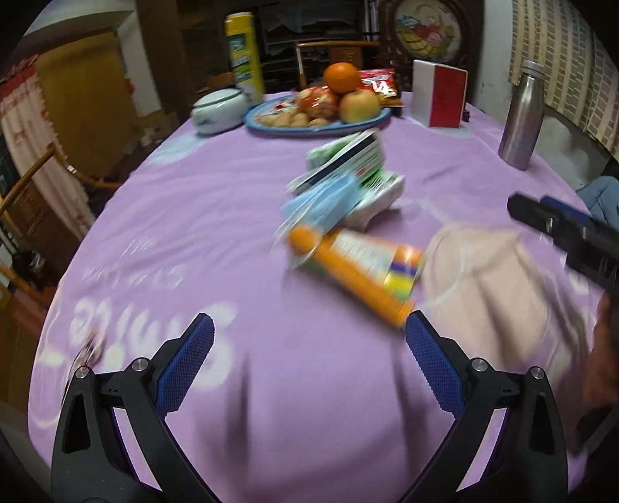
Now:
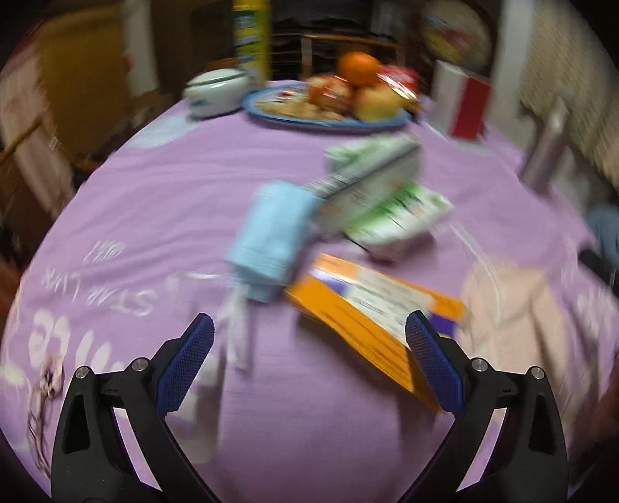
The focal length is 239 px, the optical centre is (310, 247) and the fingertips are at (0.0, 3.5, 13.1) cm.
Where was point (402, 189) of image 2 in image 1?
[368, 174]
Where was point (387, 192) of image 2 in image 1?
[356, 179]
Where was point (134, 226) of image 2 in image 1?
[162, 225]
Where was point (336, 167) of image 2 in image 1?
[314, 164]
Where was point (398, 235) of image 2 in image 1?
[362, 208]
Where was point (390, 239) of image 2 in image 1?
[356, 211]
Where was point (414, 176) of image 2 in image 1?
[381, 163]
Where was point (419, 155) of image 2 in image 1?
[381, 145]
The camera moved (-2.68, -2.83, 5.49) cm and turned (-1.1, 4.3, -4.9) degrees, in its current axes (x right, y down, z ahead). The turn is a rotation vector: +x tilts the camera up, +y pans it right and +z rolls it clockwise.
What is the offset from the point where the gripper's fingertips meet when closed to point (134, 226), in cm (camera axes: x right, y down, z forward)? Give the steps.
Match in image 1: (162, 225)
Lens distortion: too large to triangulate
Depth ≈ 19.6 cm
Right of the camera ≈ -18.0 cm
Down from the camera ≈ -2.2 cm
Offset = (right, down, depth) - fingertips = (-18.0, -2.2, 19.6) - (0.0, 3.5, 13.1) = (-18.0, -5.7, 6.5) cm
If I closed now, would that point be between the fingertips? no
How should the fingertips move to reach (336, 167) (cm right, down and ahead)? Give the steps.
Match in image 1: (314, 164)
Lens distortion: small
With the camera's turn undone = (314, 164) rotated by (1.1, -4.3, 4.9) degrees = (303, 159)
Disparity in x = 303 - 336 = -33 px
Pixels from centre = 303 - 310 = -7 px
Depth = (focal length × move right - pixels from centre × move ahead) / disparity = (239 × (-2.68) - (-7) × 5.49) / (-33) = (-640.52 - (-38.43)) / (-33) = -602.09 / (-33) = 18.2 cm
Right of the camera ≈ 2.1 cm
Down from the camera ≈ -6.4 cm
Offset = (right, down, depth) - fingertips = (2.1, -6.4, 18.2) - (0.0, 3.5, 13.1) = (2.1, -9.9, 5.1) cm
If I closed now, would that point be between the fingertips? no
